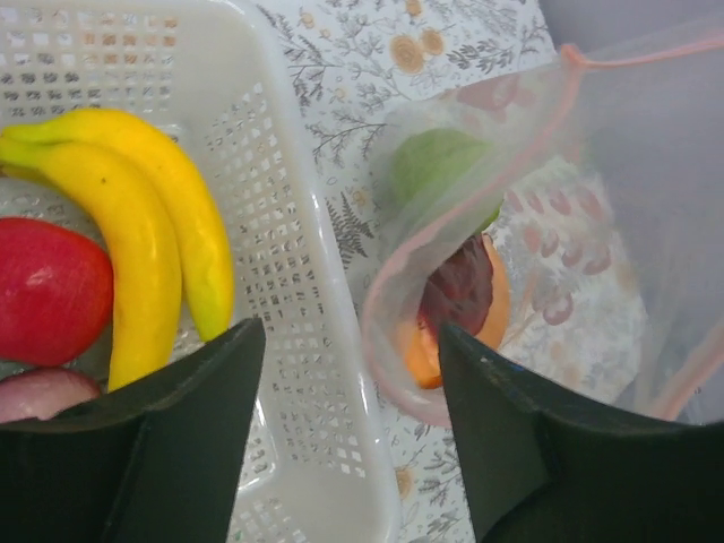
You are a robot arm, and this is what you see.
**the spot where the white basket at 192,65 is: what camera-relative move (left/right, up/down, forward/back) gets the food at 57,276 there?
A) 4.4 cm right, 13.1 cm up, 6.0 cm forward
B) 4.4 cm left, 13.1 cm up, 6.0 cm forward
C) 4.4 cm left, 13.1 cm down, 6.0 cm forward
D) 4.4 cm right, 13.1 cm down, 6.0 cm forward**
A) 4.4 cm right, 13.1 cm up, 6.0 cm forward

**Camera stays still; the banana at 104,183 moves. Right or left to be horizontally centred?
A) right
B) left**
A) right

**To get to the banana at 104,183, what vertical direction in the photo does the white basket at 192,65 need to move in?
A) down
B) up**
A) down

